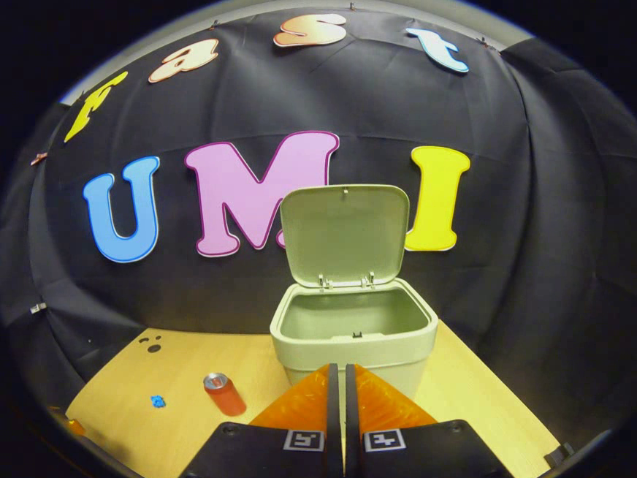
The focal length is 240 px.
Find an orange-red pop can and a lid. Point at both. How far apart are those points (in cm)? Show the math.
Orange-red pop can: at (220, 387), depth ≈ 33.8 cm
Lid: at (343, 221), depth ≈ 35.1 cm
Difference across the image ≈ 39.7 cm
Depth difference = 35.1 - 33.8 = 1.3 cm
Distance = √(difference across the image² + depth difference²) = √(39.7² + 1.3²) = 39.7 cm
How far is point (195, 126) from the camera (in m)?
0.36
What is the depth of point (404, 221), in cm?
36.1
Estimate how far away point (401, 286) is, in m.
0.38
